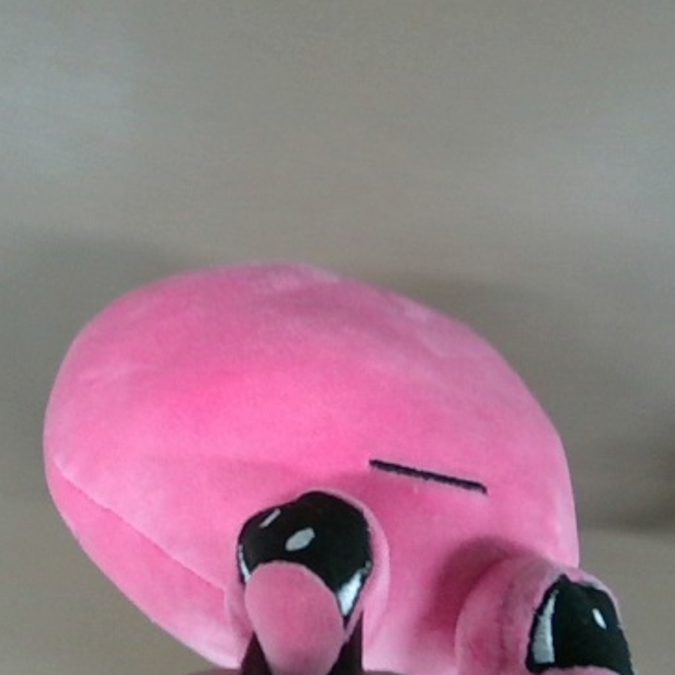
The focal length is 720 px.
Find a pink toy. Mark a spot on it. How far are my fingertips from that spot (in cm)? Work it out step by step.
Where the fingertips would meet: at (309, 669), depth ≈ 16.4 cm
Pink toy: at (293, 455), depth ≈ 18.4 cm
Forward = object depth - fingertip depth = 18.4 - 16.4 = 2.0 cm
Right of the fingertips ≈ -0.5 cm
Down from the fingertips ≈ -4.7 cm
Distance = √(forward² + right² + down²) = √(2.0² + (-0.5)² + (-4.7)²) = 5.1 cm
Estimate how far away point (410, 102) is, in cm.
40.9
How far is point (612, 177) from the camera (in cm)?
42.8
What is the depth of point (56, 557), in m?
0.48
